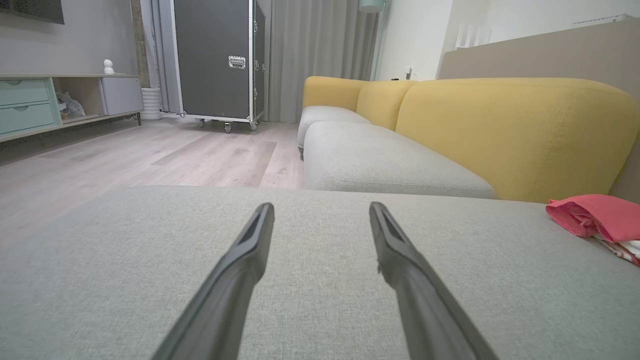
depth of pixel (173,264):
25.0 cm
viewer distance to pixel (472,213):
42.6 cm
nearest to cam (pixel (448,199)|pixel (407,121)):
Pixel (448,199)
pixel (501,212) ↔ pixel (173,264) distance:
53.5 cm
pixel (501,212) distance from lens:
45.2 cm
pixel (508,168) camera depth:
74.5 cm
